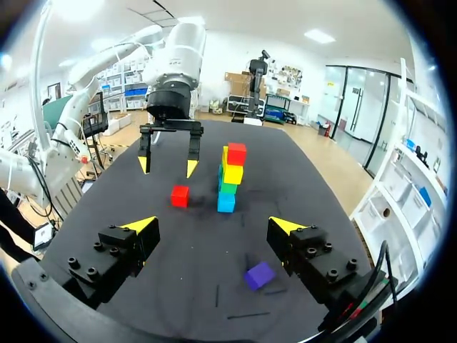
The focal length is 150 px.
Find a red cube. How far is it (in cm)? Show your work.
Pixel: (180, 194)
Endpoints: (178, 207), (180, 186)
Size in the image = sqrt((180 - 178)^2 + (207 - 186)^2) = 21 px
Real size ≈ 4.2 cm
Depth = focal length * real size / size in the image = 150 * 4.2 / 21 = 30.0 cm
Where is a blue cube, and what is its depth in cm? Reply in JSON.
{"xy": [226, 200], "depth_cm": 27.6}
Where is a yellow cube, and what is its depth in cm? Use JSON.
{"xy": [232, 176], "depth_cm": 26.8}
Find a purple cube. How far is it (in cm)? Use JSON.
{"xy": [258, 276], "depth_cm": 15.4}
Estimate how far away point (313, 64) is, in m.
3.396
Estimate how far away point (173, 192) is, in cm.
27.9
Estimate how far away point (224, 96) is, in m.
4.067
